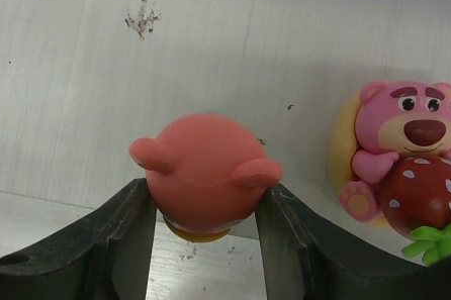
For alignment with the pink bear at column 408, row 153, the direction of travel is right.
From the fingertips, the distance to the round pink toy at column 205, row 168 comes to 2.9cm.
